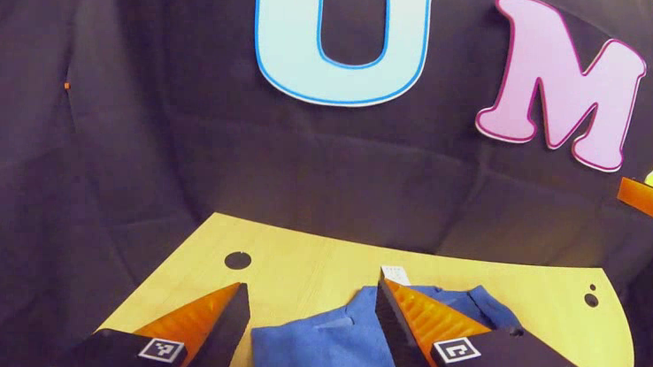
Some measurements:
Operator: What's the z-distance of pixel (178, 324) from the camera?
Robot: ~3.6 in
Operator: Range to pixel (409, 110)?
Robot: ~12.2 in
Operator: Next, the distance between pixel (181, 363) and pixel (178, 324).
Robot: ~1.3 in
